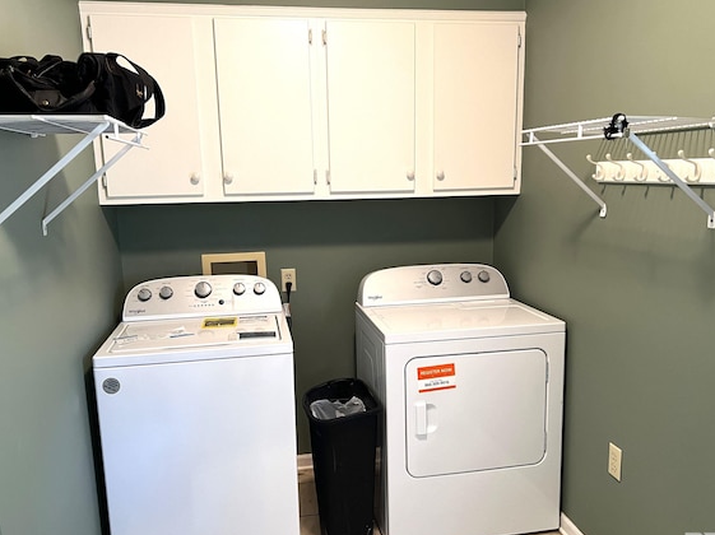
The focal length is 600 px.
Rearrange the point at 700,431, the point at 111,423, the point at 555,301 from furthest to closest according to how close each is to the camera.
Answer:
the point at 555,301 > the point at 111,423 > the point at 700,431

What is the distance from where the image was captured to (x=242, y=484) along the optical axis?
7.04 feet

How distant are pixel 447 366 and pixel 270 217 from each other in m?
1.13

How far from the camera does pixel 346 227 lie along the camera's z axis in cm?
291

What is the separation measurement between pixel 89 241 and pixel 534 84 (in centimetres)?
187

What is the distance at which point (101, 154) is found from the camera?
7.80 ft

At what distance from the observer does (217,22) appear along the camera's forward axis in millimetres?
2373

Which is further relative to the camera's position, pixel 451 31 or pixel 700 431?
pixel 451 31

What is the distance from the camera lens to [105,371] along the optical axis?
78.8 inches

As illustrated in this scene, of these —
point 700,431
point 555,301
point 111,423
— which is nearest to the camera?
point 700,431

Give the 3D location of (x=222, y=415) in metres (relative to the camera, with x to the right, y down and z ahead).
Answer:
(-0.47, 0.52, 2.09)

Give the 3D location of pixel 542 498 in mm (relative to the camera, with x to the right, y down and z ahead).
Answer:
(744, 931, 2405)

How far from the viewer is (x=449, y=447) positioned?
2285 mm

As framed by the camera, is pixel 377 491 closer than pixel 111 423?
No

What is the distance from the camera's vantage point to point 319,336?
2959 millimetres

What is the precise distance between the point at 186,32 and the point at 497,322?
164 cm

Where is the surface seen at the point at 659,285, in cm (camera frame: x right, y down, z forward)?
(91, 6, 181)

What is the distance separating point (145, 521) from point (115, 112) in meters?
1.43

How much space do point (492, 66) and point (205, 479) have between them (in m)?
2.00

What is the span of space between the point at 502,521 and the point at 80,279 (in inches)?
72.3

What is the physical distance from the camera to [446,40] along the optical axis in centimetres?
254

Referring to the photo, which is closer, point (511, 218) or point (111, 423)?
point (111, 423)

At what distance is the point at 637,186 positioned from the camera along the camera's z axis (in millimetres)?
1883
